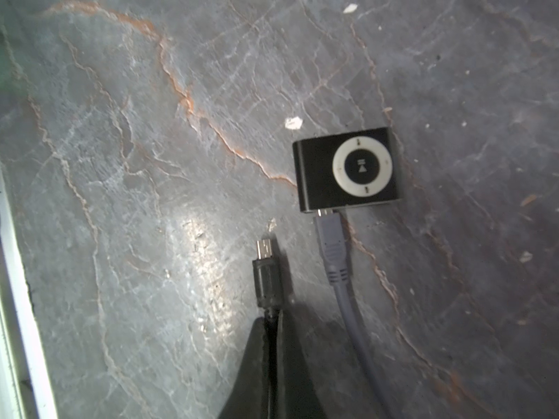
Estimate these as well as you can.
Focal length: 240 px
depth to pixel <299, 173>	4 inches.
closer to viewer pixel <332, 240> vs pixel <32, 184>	Pixel <332, 240>.
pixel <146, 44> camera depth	5 inches.
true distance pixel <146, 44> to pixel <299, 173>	4 inches.
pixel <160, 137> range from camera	5 inches.
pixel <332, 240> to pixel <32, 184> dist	6 inches.
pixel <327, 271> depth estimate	4 inches.
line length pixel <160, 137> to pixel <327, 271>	4 inches.
